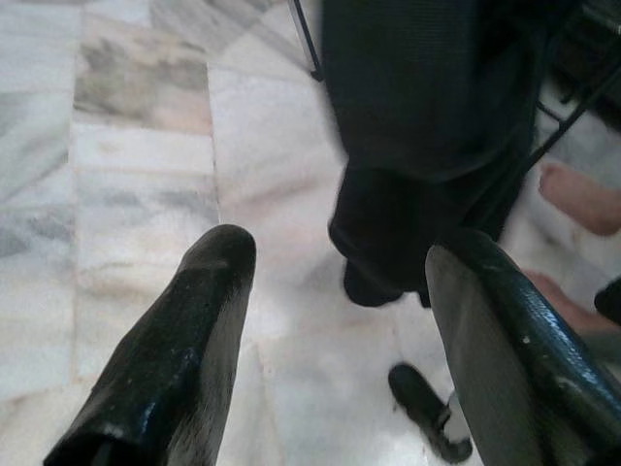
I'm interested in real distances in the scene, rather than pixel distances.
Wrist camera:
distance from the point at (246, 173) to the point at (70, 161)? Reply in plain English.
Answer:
The distance is about 36.5 centimetres.
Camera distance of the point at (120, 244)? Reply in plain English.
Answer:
It's roughly 73.6 centimetres from the lens.
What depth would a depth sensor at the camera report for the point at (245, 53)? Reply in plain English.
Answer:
It's 100.3 centimetres away.
